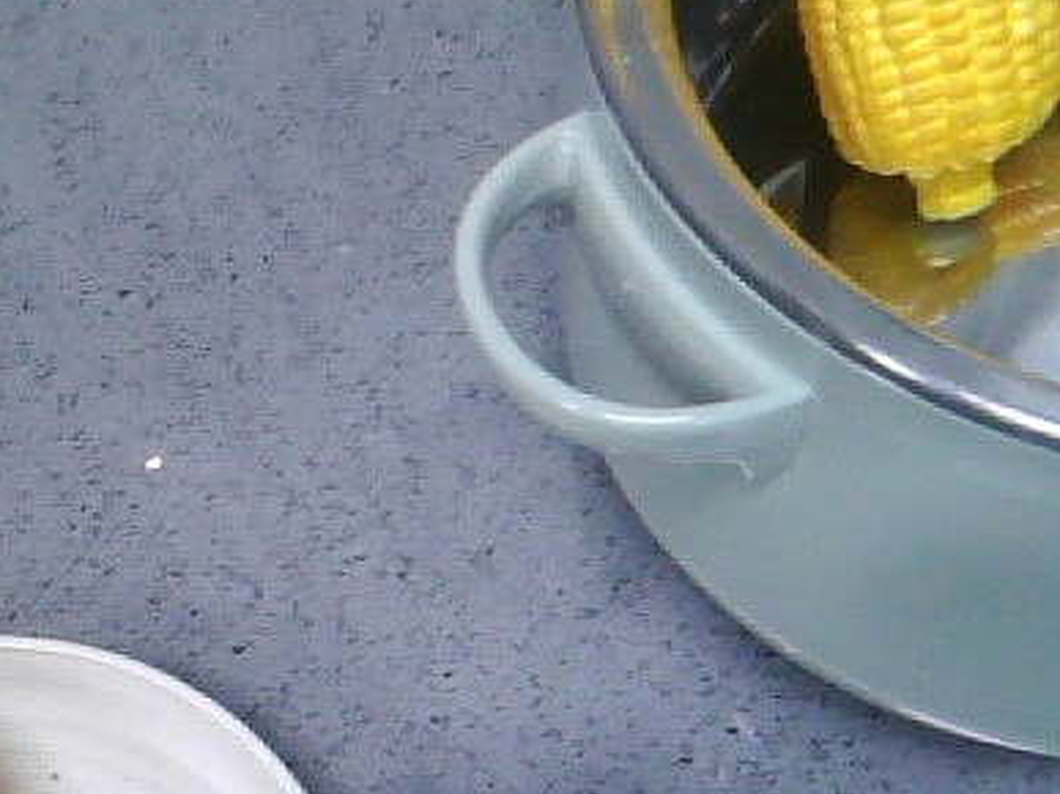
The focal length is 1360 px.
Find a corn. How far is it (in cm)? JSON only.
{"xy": [935, 80], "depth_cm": 27.6}
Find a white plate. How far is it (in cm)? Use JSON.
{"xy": [102, 754], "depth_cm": 32.2}
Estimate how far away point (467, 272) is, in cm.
23.4
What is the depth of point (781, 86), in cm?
31.7
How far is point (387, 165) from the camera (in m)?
0.409
